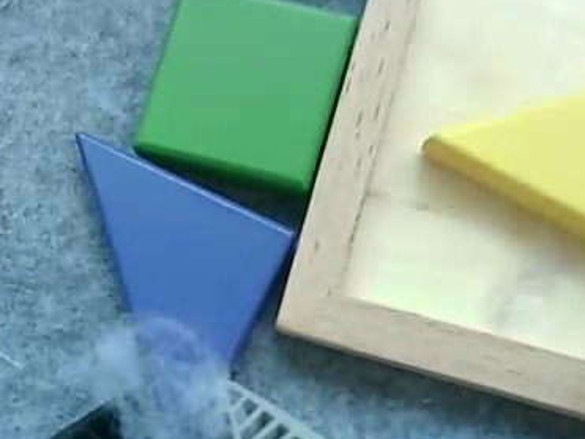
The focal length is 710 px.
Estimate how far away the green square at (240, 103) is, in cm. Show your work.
True size ≈ 3.5 cm
Opposite edges: (220, 176), (269, 0)
Size in the image = sqrt((269 - 220)^2 + (176 - 0)^2) = 183 px
Depth = focal length * true size / size in the image = 710 * 3.5 / 183 = 13.6 cm
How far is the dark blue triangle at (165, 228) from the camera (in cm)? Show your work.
True size ≈ 2.5 cm
Opposite edges: (129, 305), (188, 182)
Size in the image = sqrt((188 - 129)^2 + (305 - 182)^2) = 136 px
Depth = focal length * true size / size in the image = 710 * 2.5 / 136 = 13.1 cm
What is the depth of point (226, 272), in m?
0.129
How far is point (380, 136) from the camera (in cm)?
13.4
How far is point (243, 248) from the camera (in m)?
0.129
